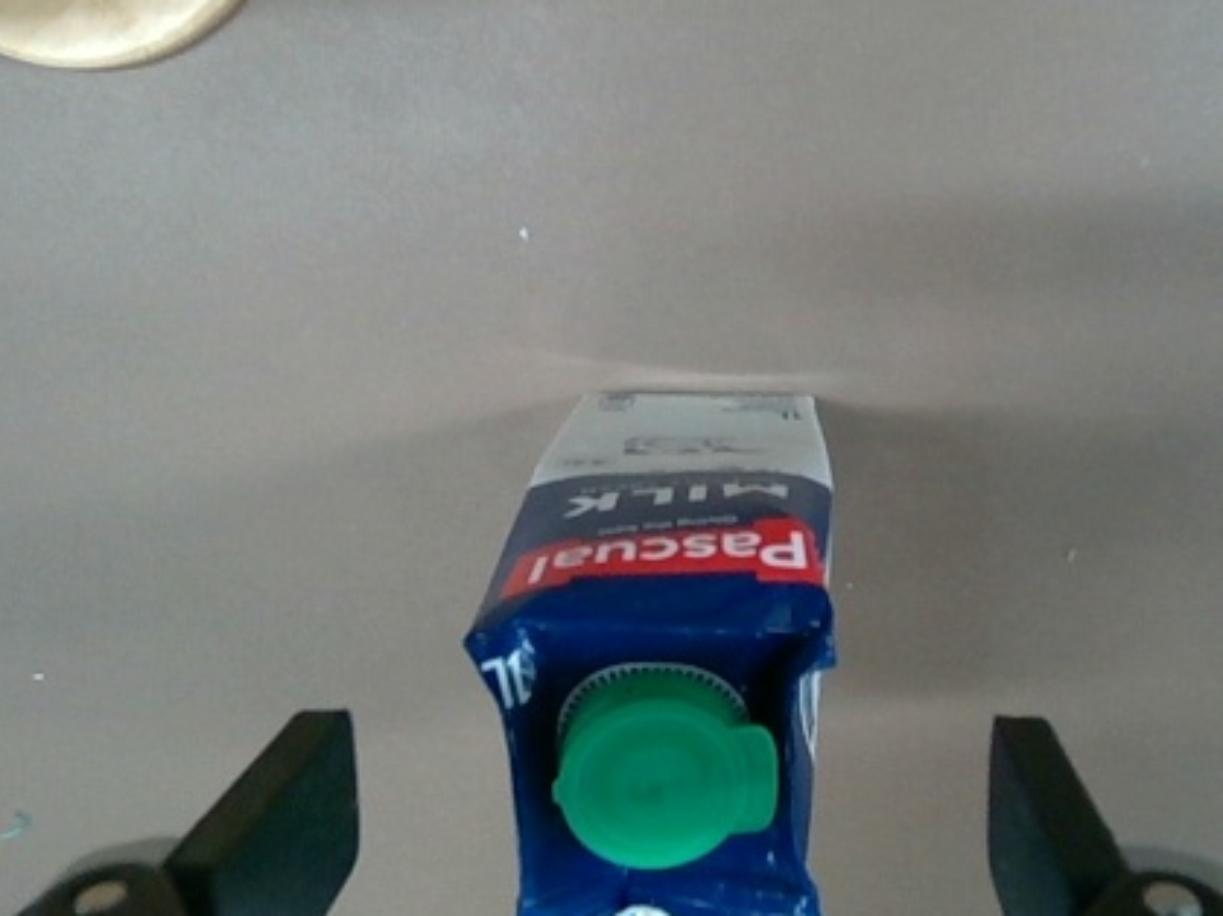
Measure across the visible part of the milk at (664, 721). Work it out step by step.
Real size ≈ 5.2 cm
Edges: (506, 728), (815, 716)
Size in pixels = √((815 − 506)² + (728 − 716)²) = 309 px
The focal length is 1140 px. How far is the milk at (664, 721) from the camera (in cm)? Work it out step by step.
Distance = focal length × real size ÷ size in pixels = 1140 × 5.2 ÷ 309 = 19.2 cm
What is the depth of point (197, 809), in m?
0.39
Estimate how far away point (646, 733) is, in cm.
17.9
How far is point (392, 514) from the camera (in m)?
0.37
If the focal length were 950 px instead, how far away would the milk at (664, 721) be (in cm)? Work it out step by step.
Distance = focal length × real size ÷ size in pixels = 950 × 5.2 ÷ 309 = 16.0 cm
